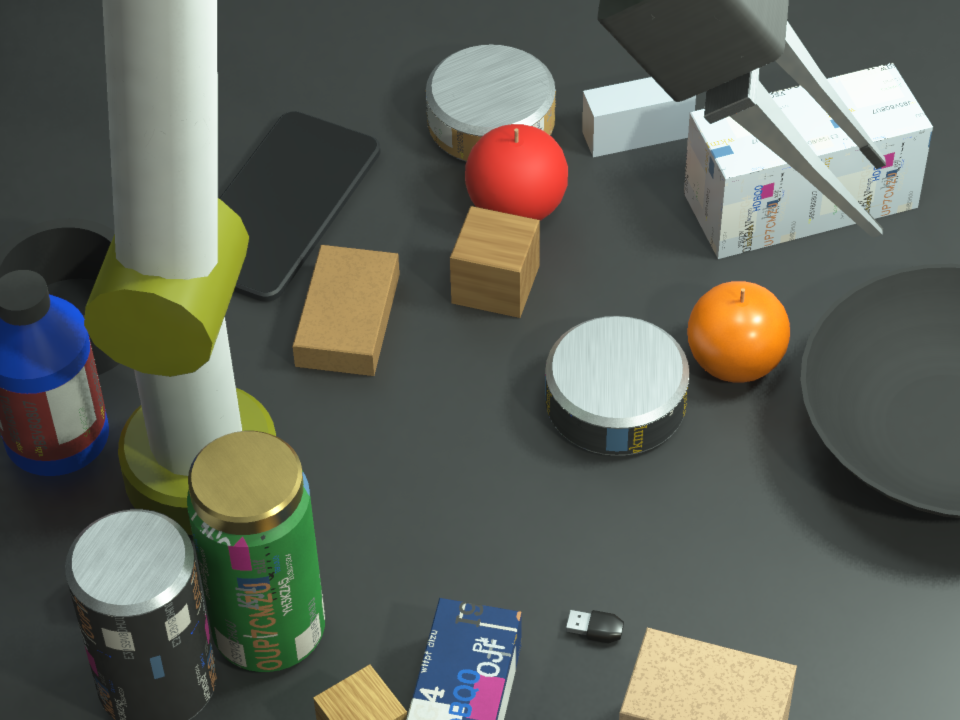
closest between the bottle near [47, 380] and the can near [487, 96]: the bottle
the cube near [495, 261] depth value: 1.44 meters
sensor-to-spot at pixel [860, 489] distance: 1.38 meters
